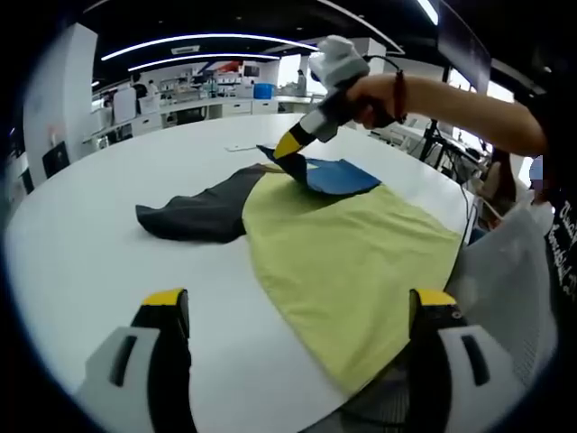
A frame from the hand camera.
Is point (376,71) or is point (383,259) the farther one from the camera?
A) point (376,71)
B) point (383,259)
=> A
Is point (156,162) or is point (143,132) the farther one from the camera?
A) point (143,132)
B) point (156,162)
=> A
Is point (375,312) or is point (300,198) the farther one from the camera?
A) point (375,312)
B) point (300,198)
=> B
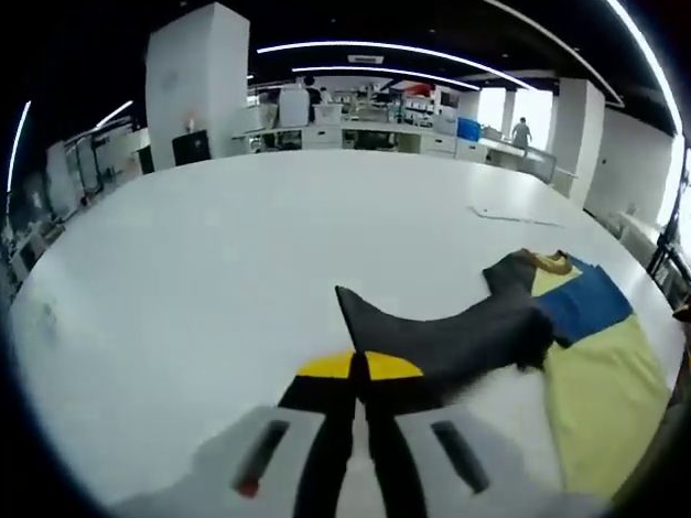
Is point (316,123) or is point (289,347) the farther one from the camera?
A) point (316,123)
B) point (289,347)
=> A
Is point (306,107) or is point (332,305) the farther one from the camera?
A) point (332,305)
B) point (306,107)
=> B
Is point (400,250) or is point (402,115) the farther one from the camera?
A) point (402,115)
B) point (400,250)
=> A
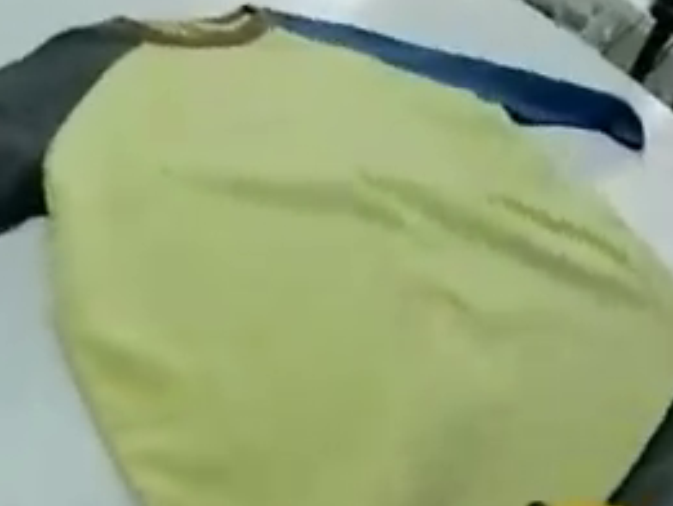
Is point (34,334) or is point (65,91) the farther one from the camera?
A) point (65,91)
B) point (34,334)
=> A
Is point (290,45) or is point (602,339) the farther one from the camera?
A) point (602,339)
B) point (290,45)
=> B
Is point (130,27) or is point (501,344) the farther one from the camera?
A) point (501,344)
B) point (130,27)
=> B
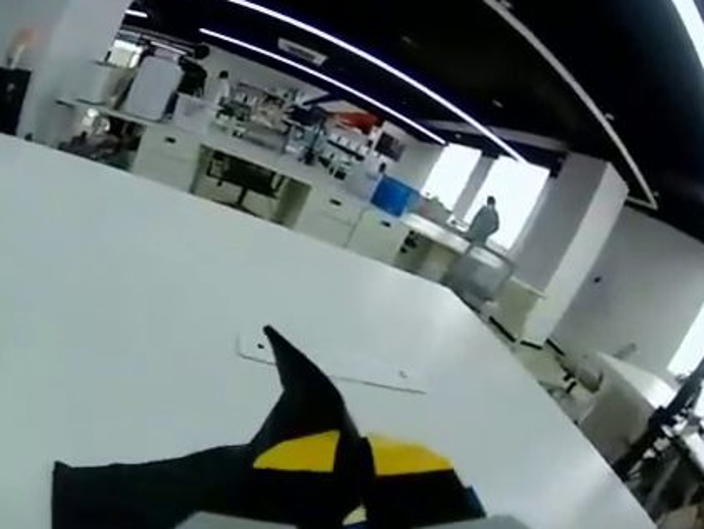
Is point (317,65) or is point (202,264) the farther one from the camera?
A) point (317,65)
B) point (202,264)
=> A
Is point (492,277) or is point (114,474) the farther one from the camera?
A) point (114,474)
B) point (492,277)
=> B
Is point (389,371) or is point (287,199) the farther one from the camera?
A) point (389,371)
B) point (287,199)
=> B
